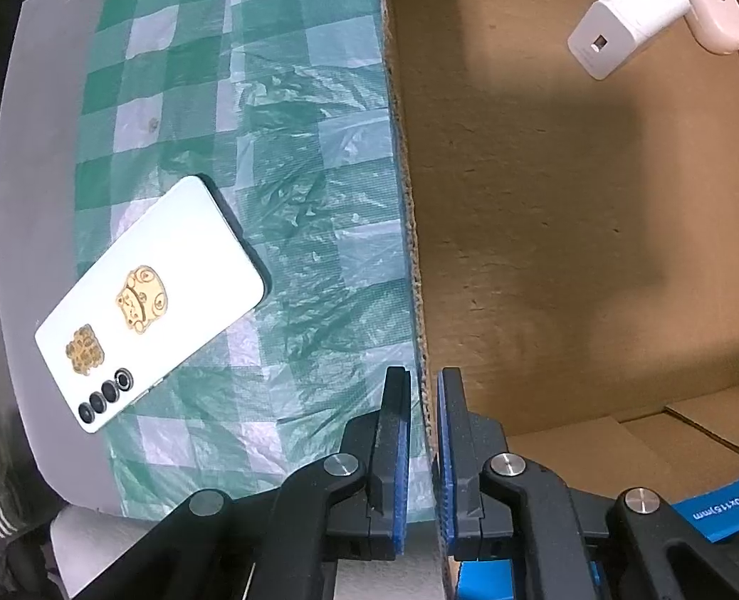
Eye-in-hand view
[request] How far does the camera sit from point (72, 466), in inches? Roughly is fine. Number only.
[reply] 9
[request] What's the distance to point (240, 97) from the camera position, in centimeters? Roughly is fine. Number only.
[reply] 20
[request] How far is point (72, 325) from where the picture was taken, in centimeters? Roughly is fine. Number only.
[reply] 22
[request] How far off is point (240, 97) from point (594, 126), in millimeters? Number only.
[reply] 182
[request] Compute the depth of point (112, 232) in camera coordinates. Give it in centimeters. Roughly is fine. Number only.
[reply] 22
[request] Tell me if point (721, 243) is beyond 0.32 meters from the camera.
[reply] no
